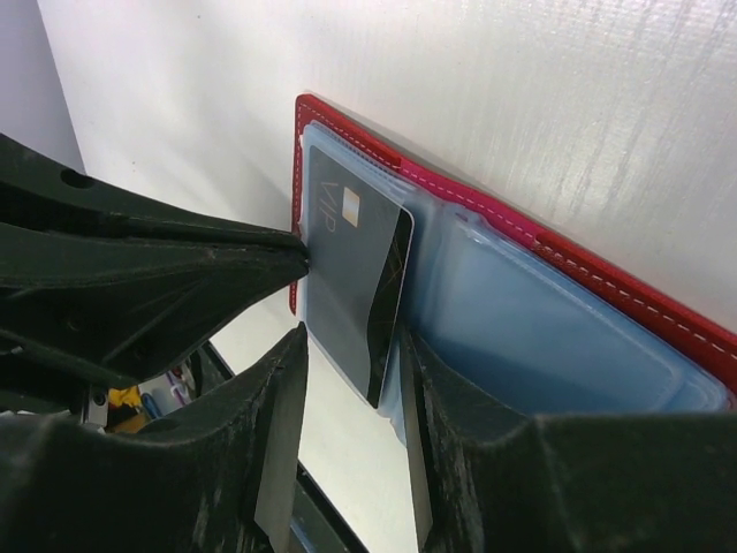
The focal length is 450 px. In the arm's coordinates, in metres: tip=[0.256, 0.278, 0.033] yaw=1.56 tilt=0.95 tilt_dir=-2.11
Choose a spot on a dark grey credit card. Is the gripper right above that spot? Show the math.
Dark grey credit card: pixel (359, 230)
Going straight down, the gripper lands at: (375, 328)
Error right in the image ~ -0.007 m
Error up in the image ~ 0.033 m
Image right, in the arm's axes = (cos(yaw), sin(yaw)) = (cos(1.56), sin(1.56)) = (0.011, 1.000)
Image up, in the arm's axes = (-sin(yaw), cos(yaw)) = (-1.000, 0.011)
Move = error right * image right + error up * image up = -0.007 * (0.011, 1.000) + 0.033 * (-1.000, 0.011) = (-0.033, -0.007) m
Goal = tip + move = (0.256, 0.278) + (-0.033, -0.007) = (0.223, 0.271) m
Distance to move = sqrt((-0.033)**2 + (-0.007)**2) = 0.034 m
Lined up (within 0.02 m)? 0.034 >= 0.02, so no
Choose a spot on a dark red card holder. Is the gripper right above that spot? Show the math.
Dark red card holder: pixel (699, 339)
Going straight down, the gripper lands at: (375, 328)
Error right in the image ~ 0.087 m
Error up in the image ~ 0.035 m (measured in the arm's xy plane; from this camera angle, the point appears below the landing spot)
Image right, in the arm's axes = (cos(yaw), sin(yaw)) = (cos(1.56), sin(1.56)) = (0.011, 1.000)
Image up, in the arm's axes = (-sin(yaw), cos(yaw)) = (-1.000, 0.011)
Move = error right * image right + error up * image up = 0.087 * (0.011, 1.000) + 0.035 * (-1.000, 0.011) = (-0.034, 0.087) m
Goal = tip + move = (0.256, 0.278) + (-0.034, 0.087) = (0.222, 0.365) m
Distance to move = sqrt((-0.034)**2 + 0.087**2) = 0.093 m
Lined up (within 0.02 m)? 0.093 >= 0.02, so no
